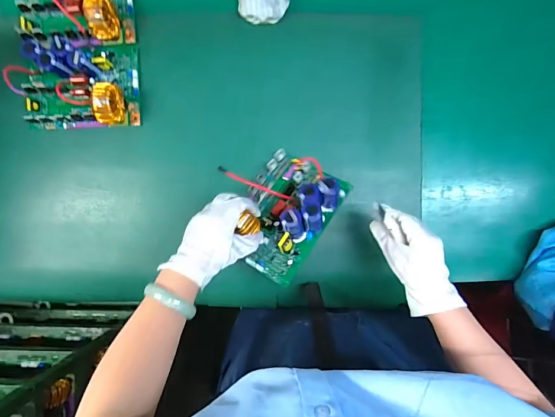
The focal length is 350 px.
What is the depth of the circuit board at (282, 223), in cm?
53.3
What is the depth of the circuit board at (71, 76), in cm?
59.4
